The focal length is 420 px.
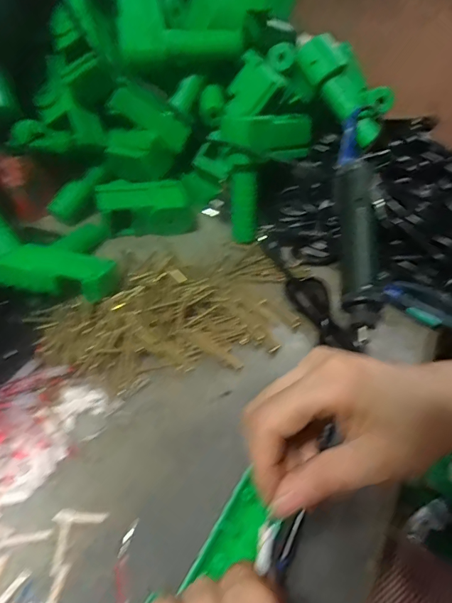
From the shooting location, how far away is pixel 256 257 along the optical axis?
53.0 centimetres

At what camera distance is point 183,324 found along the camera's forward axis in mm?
413

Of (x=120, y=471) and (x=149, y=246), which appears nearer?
(x=120, y=471)

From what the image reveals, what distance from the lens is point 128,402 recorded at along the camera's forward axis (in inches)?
13.75

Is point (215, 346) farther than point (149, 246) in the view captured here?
No

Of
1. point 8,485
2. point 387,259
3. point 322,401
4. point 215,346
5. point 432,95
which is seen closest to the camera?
point 322,401

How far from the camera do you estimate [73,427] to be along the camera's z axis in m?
0.327

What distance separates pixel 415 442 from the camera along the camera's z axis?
205mm

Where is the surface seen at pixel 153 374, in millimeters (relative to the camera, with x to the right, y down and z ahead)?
(-65, 65, 370)

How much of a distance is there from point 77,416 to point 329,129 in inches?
18.09

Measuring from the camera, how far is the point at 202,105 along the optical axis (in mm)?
555

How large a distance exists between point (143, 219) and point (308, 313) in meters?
0.237

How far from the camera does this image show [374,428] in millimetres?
199

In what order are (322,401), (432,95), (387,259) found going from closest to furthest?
(322,401) → (387,259) → (432,95)

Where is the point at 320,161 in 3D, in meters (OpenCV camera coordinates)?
(0.126, -0.186, 0.554)

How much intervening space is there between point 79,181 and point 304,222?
11.69 inches

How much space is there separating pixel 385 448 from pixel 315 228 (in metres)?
0.383

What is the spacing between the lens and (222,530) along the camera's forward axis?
0.248 meters

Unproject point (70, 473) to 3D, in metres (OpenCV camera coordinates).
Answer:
(-0.111, 0.124, 0.300)

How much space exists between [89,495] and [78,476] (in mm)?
17

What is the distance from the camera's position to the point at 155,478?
307 mm

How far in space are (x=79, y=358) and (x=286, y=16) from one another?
50.3 cm

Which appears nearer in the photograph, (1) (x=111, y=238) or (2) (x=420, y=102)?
(1) (x=111, y=238)
